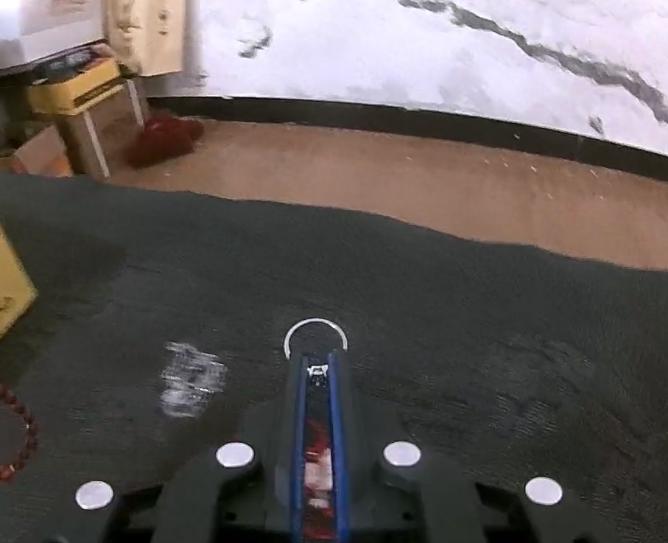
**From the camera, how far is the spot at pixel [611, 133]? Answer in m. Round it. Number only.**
1.28

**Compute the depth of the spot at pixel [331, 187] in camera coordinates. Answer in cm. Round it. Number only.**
131

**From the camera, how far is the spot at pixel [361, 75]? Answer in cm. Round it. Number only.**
144

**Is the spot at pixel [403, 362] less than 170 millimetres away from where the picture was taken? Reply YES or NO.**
NO

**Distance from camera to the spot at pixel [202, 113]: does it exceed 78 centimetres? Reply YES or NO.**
YES

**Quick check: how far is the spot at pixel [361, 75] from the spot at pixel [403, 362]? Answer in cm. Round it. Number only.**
134

